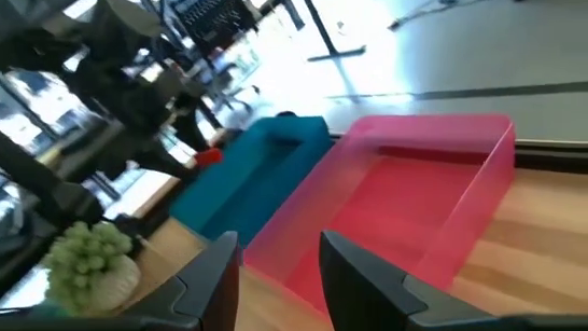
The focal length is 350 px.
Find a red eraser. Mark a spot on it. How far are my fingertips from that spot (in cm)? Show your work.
Where the fingertips would meet: at (284, 244), depth ≈ 10.9 cm
Red eraser: at (208, 157), depth ≈ 56.9 cm
Ahead = object depth - fingertip depth = 56.9 - 10.9 = 46.0 cm
Right of the fingertips ≈ -7.8 cm
Down from the fingertips ≈ -6.3 cm
Total distance = √(ahead² + right² + down²) = √(46.0² + (-7.8)² + (-6.3)²) = 47.1 cm
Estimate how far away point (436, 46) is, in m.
2.403
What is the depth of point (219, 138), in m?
0.846
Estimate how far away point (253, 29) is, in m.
2.784
